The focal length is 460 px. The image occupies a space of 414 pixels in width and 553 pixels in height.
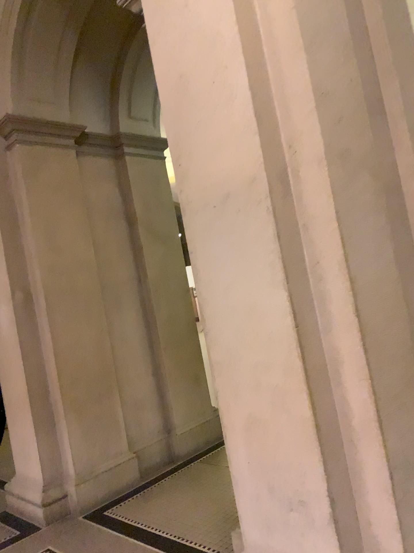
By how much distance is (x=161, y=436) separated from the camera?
14.4 ft

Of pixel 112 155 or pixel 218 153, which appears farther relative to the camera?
pixel 112 155

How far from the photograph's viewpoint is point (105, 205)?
4441mm

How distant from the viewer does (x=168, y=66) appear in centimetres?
223

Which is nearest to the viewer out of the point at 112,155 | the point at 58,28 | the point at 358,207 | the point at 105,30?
the point at 358,207

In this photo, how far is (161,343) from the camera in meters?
4.55

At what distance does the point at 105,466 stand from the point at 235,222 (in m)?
2.74

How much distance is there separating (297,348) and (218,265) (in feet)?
1.72

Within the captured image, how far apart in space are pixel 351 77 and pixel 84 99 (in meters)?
2.81

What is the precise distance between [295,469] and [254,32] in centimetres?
190

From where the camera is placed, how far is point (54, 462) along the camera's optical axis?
3.67 m

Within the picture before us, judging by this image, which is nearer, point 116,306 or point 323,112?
point 323,112

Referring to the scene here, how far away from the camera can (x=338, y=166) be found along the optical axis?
2.01m

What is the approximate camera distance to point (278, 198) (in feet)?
6.50

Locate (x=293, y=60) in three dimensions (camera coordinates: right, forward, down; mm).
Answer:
(375, 1975, -900)

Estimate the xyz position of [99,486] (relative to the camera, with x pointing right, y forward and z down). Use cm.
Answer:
(-87, 376, 176)

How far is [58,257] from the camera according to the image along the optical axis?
3.86 m

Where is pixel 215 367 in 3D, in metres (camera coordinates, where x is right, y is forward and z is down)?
(0.05, 2.23, 0.47)

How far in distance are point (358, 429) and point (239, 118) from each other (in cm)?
141

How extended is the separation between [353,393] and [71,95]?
357cm

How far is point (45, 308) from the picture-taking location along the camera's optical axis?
374 cm

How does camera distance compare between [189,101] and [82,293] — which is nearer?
[189,101]

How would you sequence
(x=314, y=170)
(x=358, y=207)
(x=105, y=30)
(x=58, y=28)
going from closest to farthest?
(x=314, y=170), (x=358, y=207), (x=58, y=28), (x=105, y=30)
